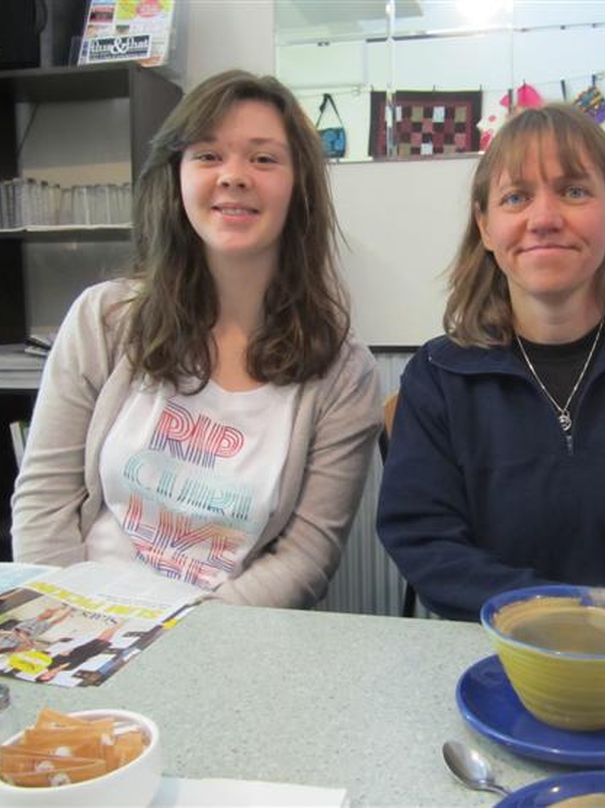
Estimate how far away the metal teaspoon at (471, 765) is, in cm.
58.9
